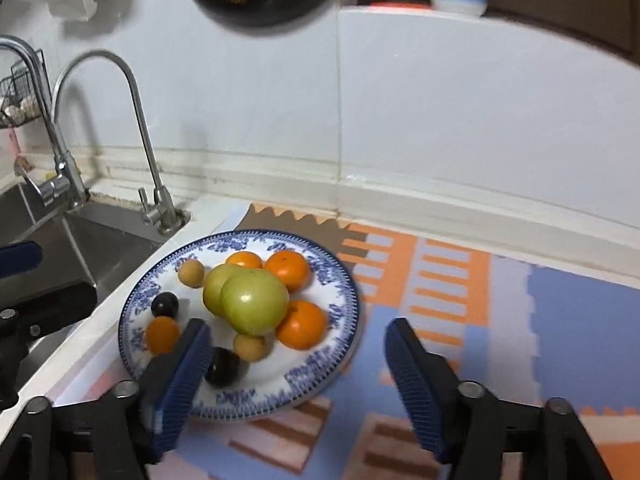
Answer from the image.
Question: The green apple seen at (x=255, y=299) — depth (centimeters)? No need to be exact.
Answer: 22 centimeters

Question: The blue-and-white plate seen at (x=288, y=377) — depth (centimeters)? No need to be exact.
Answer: 22 centimeters

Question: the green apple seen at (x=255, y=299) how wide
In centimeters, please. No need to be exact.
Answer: 5 centimeters

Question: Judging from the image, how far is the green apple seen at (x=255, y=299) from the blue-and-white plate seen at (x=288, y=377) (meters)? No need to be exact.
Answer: 0.06 meters

